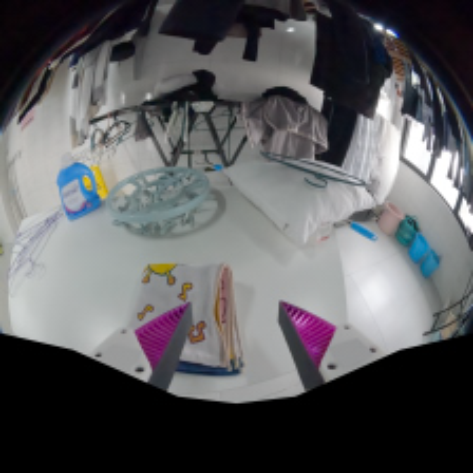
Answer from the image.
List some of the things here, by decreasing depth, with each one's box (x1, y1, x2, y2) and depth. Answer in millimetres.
1. pink bucket: [378, 203, 405, 236], 1859 mm
2. yellow bottle: [82, 165, 108, 201], 1296 mm
3. gray garment: [243, 95, 327, 160], 901 mm
4. black metal rack: [89, 99, 247, 167], 791 mm
5. blue brush: [348, 222, 378, 241], 549 mm
6. wire clothes hanger: [260, 152, 367, 188], 521 mm
7. white pillow: [224, 160, 374, 245], 436 mm
8. folded white cloth: [129, 264, 243, 370], 223 mm

